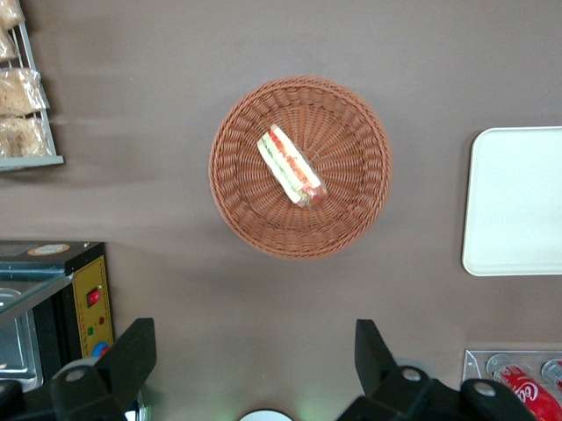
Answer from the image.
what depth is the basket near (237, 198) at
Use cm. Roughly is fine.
The camera is 59 cm from the basket near (237, 198).
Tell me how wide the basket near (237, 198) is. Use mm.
Maybe 292 mm.
